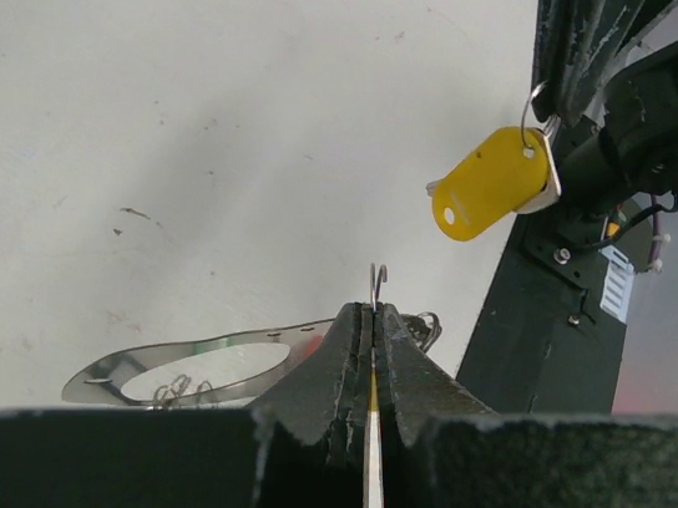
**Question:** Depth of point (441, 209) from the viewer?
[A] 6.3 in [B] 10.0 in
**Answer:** [A] 6.3 in

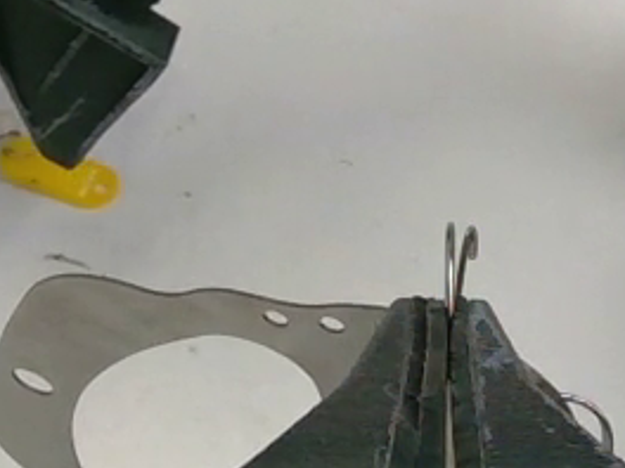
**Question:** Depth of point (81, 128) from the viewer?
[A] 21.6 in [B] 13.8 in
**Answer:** [B] 13.8 in

